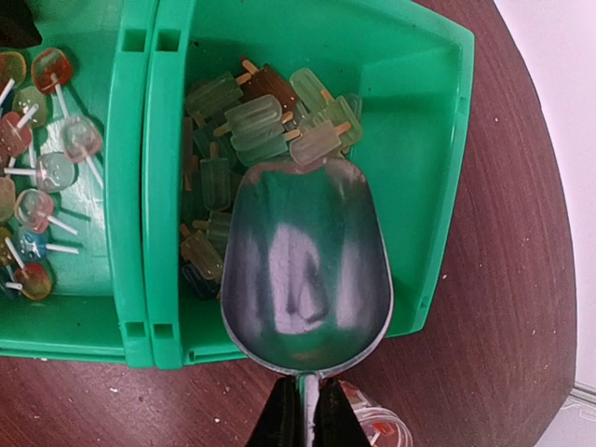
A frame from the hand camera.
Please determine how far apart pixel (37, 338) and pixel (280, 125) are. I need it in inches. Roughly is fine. approx. 7 in
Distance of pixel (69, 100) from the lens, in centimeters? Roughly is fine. approx. 12 cm
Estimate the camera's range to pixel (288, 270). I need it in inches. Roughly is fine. approx. 4 in
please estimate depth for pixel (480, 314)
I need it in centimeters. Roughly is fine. approx. 28 cm
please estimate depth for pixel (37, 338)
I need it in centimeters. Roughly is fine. approx. 11 cm
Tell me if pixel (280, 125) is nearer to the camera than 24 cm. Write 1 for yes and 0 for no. 1
